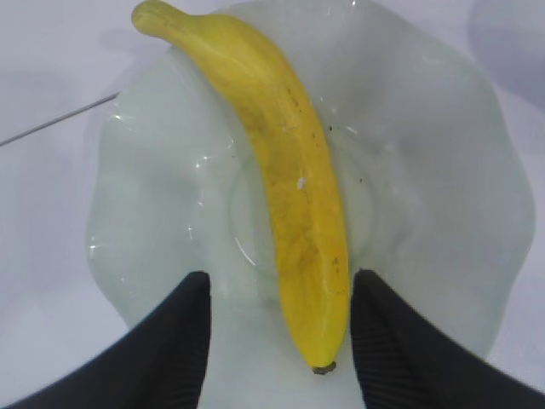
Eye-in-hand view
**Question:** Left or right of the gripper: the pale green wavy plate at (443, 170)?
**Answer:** right

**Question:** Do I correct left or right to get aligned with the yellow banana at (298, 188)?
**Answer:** right

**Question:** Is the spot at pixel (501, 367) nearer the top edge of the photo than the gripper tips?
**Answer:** no

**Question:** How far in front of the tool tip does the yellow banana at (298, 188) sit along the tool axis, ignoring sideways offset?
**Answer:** about 10.1 centimetres

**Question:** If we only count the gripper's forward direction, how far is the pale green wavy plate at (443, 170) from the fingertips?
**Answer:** about 13.5 centimetres

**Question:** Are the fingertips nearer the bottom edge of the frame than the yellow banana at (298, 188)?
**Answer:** yes

